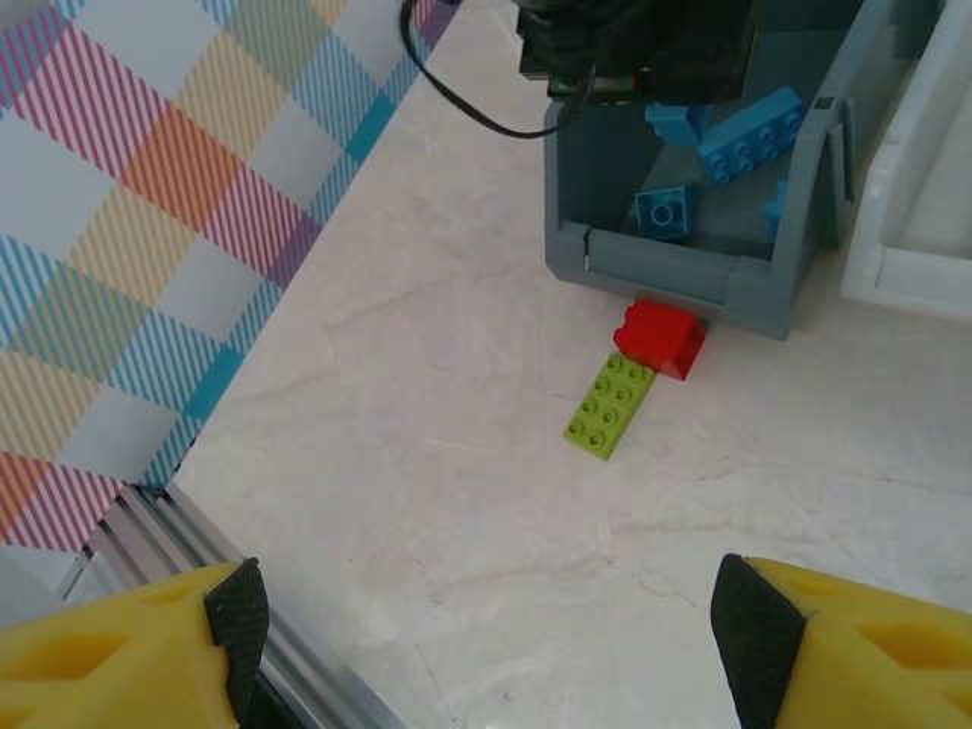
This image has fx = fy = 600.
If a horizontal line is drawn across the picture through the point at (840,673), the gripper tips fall above it.
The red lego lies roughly 282 mm from the fingertips.
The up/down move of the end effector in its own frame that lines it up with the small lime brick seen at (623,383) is 102 mm down.
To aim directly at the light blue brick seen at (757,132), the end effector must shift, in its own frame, up.
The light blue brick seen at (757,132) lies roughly 372 mm from the fingertips.
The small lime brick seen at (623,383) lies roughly 295 mm from the fingertips.
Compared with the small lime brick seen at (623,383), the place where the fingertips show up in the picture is lower.
